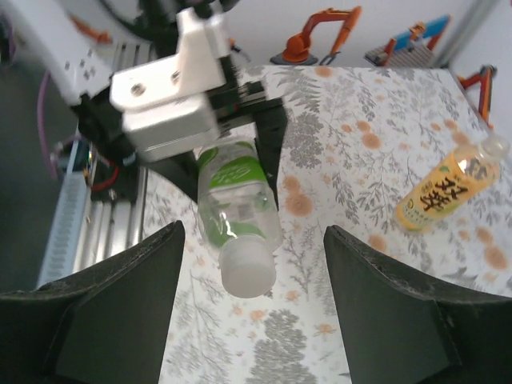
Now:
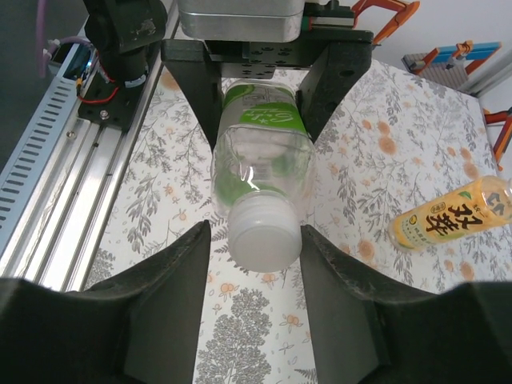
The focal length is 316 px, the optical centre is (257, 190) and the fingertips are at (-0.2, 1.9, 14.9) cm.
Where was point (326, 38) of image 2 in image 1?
[250, 111]
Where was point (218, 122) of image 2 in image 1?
[197, 189]
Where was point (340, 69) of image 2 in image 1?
[267, 129]
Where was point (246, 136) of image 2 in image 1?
[215, 198]
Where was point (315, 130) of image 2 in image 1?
[274, 168]
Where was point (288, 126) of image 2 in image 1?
[246, 179]
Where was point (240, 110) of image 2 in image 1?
[209, 176]
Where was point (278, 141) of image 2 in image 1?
[240, 194]
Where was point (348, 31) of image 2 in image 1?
[263, 102]
